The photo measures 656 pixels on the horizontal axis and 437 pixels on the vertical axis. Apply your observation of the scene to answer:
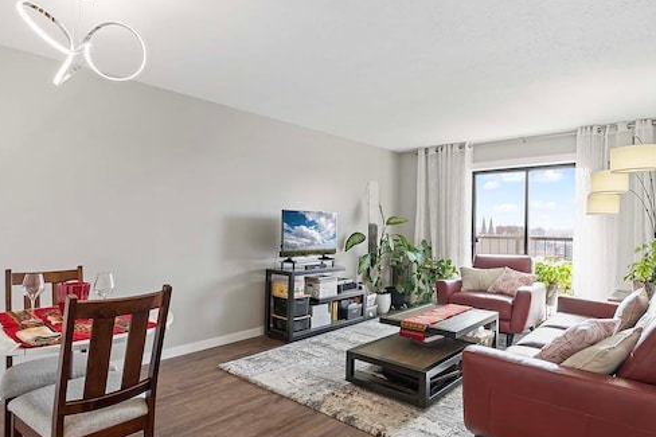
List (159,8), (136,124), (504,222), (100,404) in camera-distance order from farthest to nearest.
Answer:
1. (504,222)
2. (136,124)
3. (159,8)
4. (100,404)

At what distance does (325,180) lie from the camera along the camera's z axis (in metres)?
5.39

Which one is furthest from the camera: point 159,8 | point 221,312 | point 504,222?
point 504,222

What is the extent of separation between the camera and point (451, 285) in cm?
486

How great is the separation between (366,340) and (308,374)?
1.17m

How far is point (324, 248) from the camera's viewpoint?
4990 mm

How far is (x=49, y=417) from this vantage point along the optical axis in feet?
5.13

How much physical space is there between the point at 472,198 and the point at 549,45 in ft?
11.9

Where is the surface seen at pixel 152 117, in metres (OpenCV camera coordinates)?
(-1.57, -0.90, 3.62)

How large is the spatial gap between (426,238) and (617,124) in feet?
9.15

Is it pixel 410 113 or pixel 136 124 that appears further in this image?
pixel 410 113

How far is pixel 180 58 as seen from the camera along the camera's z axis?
9.91ft

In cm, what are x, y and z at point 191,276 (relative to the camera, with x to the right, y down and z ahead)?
(-131, 55, 390)

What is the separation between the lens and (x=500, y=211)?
614 cm

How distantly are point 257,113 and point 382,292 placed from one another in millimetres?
3107

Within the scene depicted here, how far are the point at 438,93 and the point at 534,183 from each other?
9.23 feet

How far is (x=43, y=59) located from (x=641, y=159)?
14.6ft

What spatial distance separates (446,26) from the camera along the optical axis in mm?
2513

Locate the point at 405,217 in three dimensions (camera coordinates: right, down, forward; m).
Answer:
(1.27, -0.02, 6.82)

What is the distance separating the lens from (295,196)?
495 centimetres

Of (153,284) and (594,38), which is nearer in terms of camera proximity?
(594,38)

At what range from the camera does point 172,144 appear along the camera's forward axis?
377 centimetres

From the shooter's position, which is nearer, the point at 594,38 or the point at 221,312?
the point at 594,38
